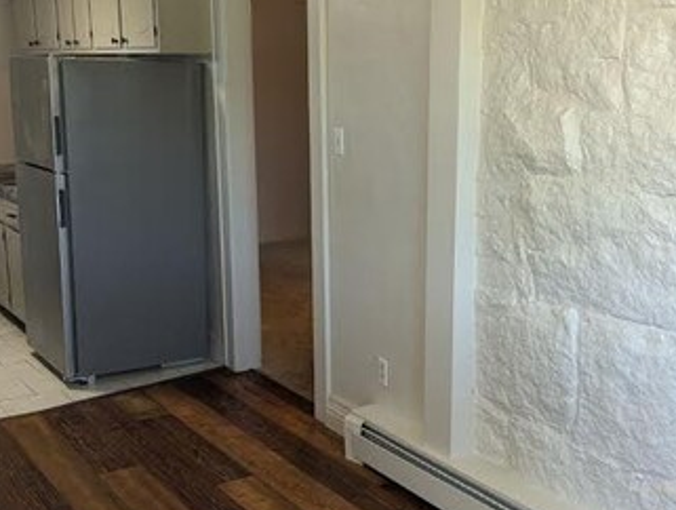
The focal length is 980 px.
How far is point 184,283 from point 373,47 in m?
1.79

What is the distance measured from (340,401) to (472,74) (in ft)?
5.37

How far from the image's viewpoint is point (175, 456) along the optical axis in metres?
3.92

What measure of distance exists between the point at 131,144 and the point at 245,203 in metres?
0.60

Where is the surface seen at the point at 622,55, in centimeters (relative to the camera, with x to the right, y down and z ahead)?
(75, -53, 259)

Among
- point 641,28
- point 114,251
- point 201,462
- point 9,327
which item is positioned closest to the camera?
point 641,28

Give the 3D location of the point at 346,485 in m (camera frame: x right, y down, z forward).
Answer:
(0.03, 0.85, 3.60)

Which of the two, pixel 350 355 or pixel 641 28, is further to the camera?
pixel 350 355

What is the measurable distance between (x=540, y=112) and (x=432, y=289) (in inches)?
30.4

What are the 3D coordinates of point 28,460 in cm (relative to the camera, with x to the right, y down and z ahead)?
(-121, 81, 388)

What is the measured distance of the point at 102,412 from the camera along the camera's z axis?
440cm

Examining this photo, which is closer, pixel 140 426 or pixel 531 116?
pixel 531 116

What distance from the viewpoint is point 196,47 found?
4.58 m

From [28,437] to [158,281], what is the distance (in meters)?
1.02

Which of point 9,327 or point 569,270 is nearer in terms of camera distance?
point 569,270

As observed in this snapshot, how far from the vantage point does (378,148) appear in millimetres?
3673

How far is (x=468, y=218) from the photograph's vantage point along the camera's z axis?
317 cm

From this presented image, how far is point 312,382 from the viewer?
4694 millimetres

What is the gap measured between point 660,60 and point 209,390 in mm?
2851

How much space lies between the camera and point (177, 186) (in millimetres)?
4766

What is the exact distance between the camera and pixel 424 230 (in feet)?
11.4

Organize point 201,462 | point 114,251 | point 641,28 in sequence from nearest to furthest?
point 641,28 < point 201,462 < point 114,251

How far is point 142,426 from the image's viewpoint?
4.24 m
